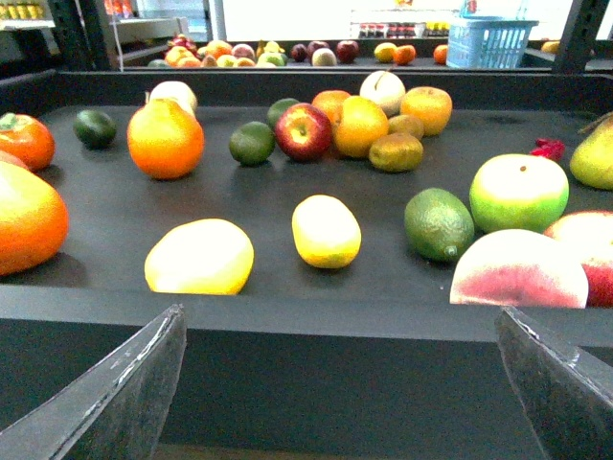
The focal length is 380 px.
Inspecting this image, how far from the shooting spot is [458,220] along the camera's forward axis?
1.084 feet

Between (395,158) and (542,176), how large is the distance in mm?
212

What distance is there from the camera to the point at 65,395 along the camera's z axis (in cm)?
6.6

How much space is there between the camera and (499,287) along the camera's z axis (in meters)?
0.228

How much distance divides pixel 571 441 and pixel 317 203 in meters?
0.282

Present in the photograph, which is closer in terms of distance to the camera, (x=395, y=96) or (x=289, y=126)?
(x=289, y=126)

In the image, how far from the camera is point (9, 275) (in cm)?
32.7

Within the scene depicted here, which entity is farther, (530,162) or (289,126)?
(289,126)

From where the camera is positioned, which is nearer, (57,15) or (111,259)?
(111,259)

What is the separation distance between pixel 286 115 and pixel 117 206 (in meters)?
0.266

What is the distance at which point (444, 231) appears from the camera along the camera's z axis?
1.074ft

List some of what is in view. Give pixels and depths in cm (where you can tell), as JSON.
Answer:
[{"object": "green-white apple", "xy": [518, 191], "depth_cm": 33.9}, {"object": "red apple", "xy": [302, 129], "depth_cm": 55.2}, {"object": "black shelf tier", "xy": [287, 206]}, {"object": "pink-white fruit", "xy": [518, 272], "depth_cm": 22.5}]

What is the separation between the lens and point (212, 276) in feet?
0.881

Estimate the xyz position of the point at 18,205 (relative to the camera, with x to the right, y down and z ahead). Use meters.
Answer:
(-0.228, -0.023, 0.298)

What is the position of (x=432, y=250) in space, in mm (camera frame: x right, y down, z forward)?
(110, 14, 334)

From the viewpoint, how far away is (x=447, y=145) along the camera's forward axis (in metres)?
0.635

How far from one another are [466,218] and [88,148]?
590mm

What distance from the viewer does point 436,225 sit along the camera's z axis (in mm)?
330
